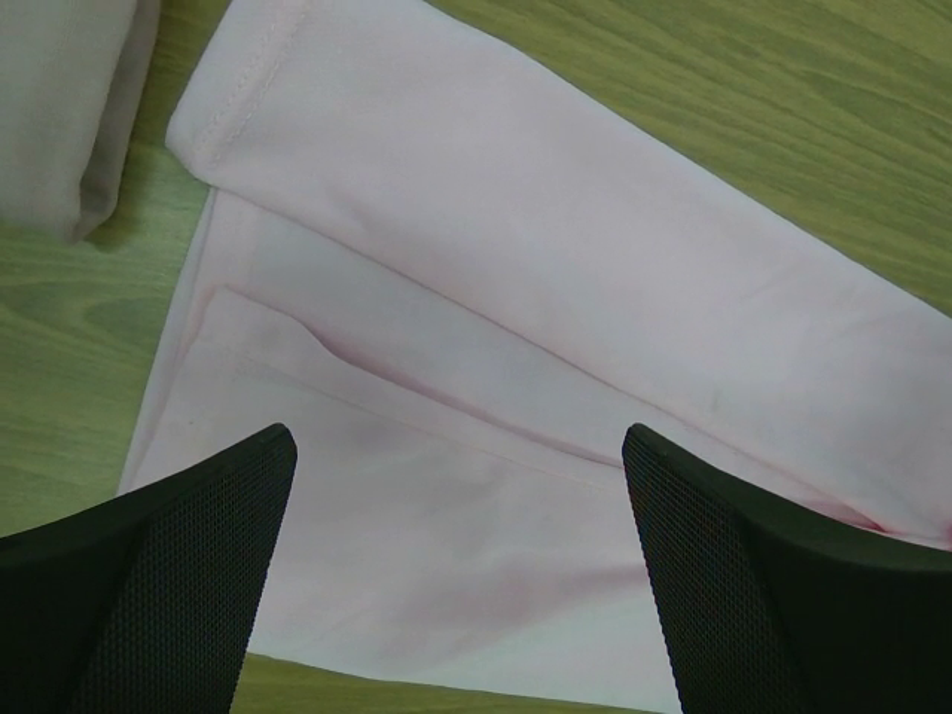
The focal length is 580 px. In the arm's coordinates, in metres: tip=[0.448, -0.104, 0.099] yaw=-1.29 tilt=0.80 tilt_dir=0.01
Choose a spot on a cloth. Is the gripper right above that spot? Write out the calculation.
Cloth: at (75, 55)
Spot straight below the gripper: (408, 389)
Offset right in the picture ~ -0.095 m
Offset up in the picture ~ 0.101 m
Picture right, in the arm's axes = (cos(yaw), sin(yaw)) = (cos(-1.29), sin(-1.29)) = (0.277, -0.961)
Picture up, in the arm's axes = (-sin(yaw), cos(yaw)) = (0.961, 0.277)
Move = offset right * picture right + offset up * picture up = -0.095 * (0.277, -0.961) + 0.101 * (0.961, 0.277) = (0.071, 0.119) m
New position = tip + move = (0.448, -0.104) + (0.071, 0.119) = (0.519, 0.015) m
Distance to move = sqrt(0.071**2 + 0.119**2) = 0.139 m
Lined up (within 0.02 m)? 0.139 >= 0.02, so no
